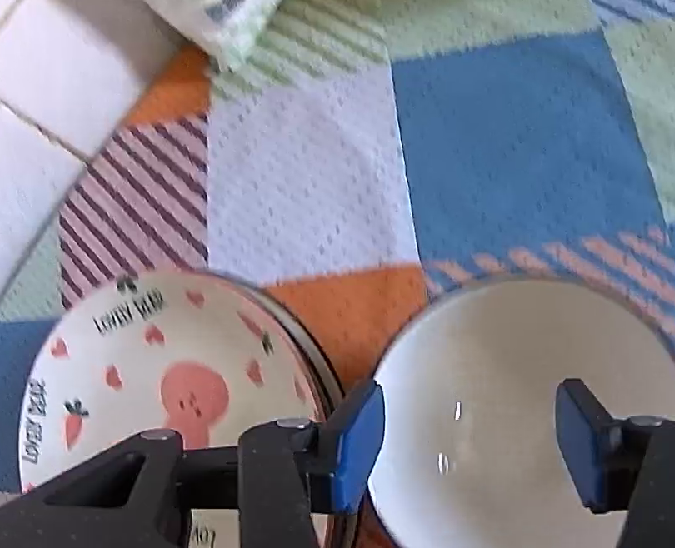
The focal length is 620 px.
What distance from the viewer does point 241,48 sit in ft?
1.258

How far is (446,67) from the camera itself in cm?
34.3

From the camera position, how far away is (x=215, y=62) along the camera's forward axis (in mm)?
401

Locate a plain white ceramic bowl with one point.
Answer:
(498, 401)

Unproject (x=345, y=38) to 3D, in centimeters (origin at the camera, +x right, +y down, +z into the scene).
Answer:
(0.1, -14.6, 37.1)

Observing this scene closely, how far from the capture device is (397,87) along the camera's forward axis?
13.76 inches

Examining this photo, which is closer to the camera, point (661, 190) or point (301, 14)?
point (661, 190)

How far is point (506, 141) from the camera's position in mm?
320

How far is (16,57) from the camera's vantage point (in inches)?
13.28

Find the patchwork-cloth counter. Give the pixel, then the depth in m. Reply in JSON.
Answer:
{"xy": [514, 135], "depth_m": 0.319}

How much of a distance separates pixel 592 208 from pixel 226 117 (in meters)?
0.230

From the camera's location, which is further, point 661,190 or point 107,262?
point 107,262

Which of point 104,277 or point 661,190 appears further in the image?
point 104,277

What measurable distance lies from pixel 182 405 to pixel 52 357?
0.315ft

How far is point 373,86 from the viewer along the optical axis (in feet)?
1.165

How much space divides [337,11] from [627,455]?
35.4cm

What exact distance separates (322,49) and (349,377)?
0.663ft

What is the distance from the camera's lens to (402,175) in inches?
13.16

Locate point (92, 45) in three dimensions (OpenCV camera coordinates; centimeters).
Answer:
(-16.8, -14.8, 37.2)
